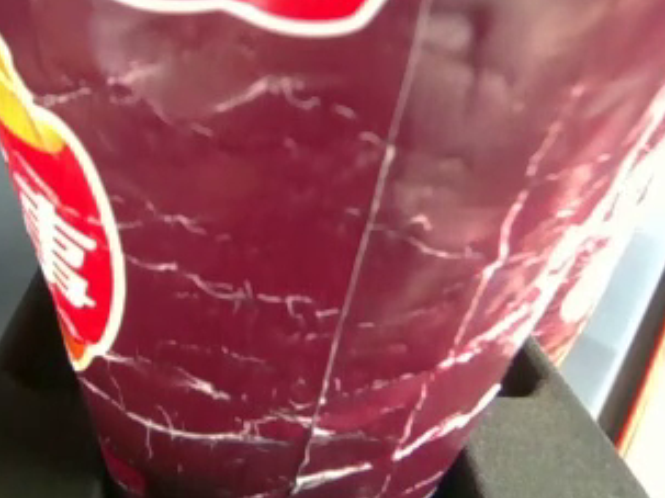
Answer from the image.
Along the camera's depth axis, how much farther is the spot at (18, 270) than the spot at (411, 477), in millimetres? No need to be exact. Don't use digits. -> Two hundred ten millimetres.
If I'm looking through this camera, how far away is the spot at (251, 255), in millimetres? No need to be exact. Don't use digits. -> Forty-nine millimetres.
how far away is the spot at (380, 492) from the camera in this shot
[millimetres] No need to be exact. Don't use digits. -> Seventy-six millimetres.
Along the viewing direction, how far away is the spot at (648, 288), in millimetres? No need to be exact. Don't use digits. -> Three hundred forty-nine millimetres.
Tell me how far into the scene the spot at (644, 292) sits, measured from the camera. [millimetres] No need to be exact. Don't use digits. -> Three hundred forty-six millimetres.
What's the z-distance of the spot at (220, 472) from the camera, in millimetres? No need to be exact. Don't use digits. -> Sixty-nine millimetres.
